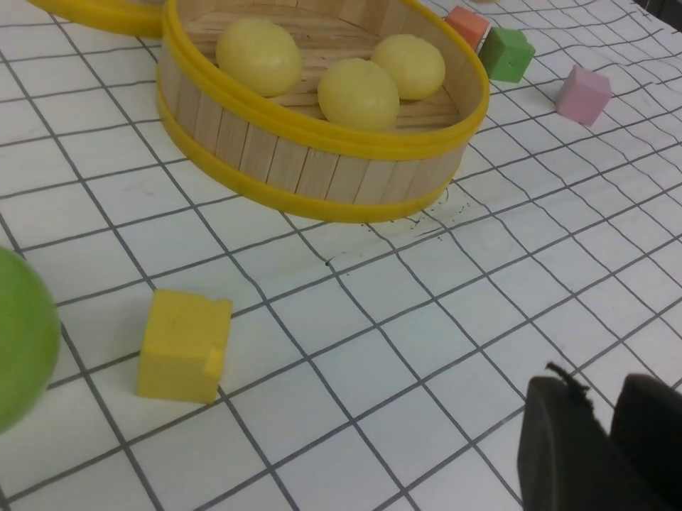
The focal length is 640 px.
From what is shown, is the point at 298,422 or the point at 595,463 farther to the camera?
the point at 298,422

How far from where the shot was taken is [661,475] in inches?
3.77

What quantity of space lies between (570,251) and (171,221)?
277 mm

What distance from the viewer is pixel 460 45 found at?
1.568ft

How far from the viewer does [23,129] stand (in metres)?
0.383

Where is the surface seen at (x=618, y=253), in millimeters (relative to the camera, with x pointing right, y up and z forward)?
(204, 2, 474)

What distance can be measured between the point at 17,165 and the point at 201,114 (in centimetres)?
10.5

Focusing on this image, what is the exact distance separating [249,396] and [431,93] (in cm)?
26.6

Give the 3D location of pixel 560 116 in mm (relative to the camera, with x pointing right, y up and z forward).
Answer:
(204, 130, 601)

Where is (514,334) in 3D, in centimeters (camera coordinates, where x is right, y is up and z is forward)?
(10.4, -4.7, 38.2)

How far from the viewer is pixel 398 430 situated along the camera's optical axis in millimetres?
312

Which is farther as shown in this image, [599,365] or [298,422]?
[599,365]

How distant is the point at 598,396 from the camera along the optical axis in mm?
366

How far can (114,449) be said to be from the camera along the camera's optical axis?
26.7 cm

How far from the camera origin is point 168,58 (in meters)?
0.395

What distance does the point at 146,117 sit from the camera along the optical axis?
42.4 cm

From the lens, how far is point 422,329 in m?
0.363

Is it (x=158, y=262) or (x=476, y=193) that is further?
(x=476, y=193)

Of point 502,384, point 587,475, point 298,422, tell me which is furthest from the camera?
point 502,384

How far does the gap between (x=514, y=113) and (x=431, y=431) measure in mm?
359

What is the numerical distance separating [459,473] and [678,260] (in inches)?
11.44

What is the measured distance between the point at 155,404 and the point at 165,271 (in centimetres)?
8.0

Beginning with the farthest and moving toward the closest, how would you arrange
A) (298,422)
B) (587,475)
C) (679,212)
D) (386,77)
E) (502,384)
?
(679,212), (386,77), (502,384), (298,422), (587,475)
